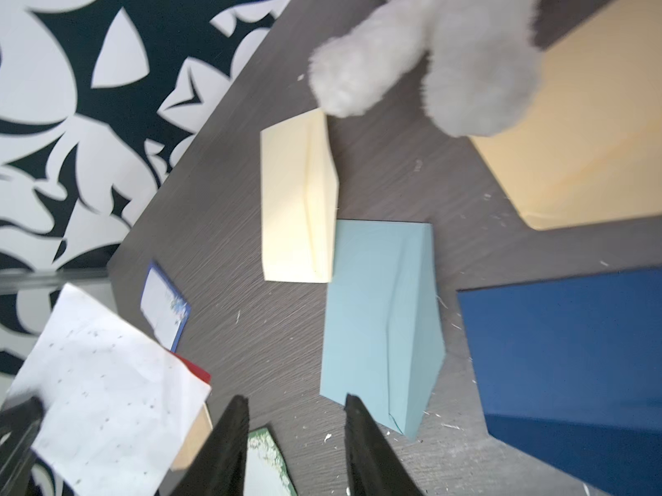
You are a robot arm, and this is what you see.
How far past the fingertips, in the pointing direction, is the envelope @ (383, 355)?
17.5 cm
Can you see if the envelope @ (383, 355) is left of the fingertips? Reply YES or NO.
NO
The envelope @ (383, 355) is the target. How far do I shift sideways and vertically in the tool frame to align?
9.3 cm right, 15.8 cm down
